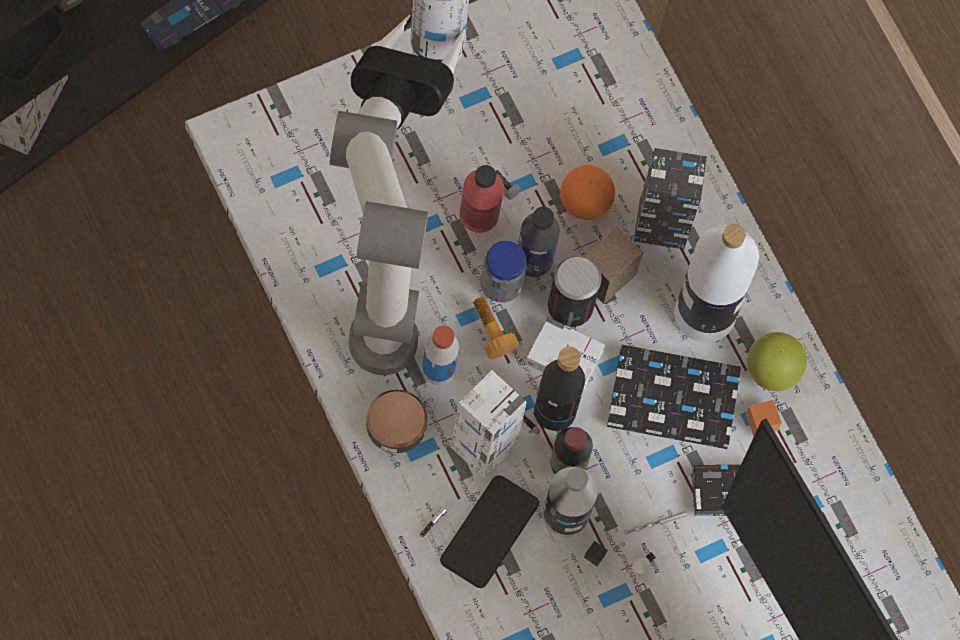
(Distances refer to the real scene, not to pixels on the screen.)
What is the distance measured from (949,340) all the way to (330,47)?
152.0 centimetres

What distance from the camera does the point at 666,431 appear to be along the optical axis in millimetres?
4474

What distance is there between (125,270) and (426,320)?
105.8 cm

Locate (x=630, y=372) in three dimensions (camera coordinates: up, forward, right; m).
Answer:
(-0.074, 4.501, 0.213)

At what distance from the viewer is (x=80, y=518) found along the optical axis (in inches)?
208.21

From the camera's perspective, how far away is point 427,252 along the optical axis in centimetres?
456.7

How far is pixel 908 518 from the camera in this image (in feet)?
14.68

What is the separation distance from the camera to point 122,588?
17.231 ft

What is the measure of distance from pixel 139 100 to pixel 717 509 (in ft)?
5.21

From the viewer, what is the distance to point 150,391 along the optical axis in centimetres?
537.2

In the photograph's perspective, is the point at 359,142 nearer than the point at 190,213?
Yes

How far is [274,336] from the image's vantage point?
5.42 meters

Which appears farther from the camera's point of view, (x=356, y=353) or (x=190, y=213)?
(x=190, y=213)

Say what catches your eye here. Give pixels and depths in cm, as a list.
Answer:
- cube [762,413]: 447.7 cm

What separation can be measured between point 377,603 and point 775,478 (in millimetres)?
1370

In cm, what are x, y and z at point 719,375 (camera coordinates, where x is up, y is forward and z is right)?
(-7.9, 450.7, 33.9)

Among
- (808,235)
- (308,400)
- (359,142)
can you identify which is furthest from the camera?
(308,400)

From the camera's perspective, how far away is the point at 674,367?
4.51 m
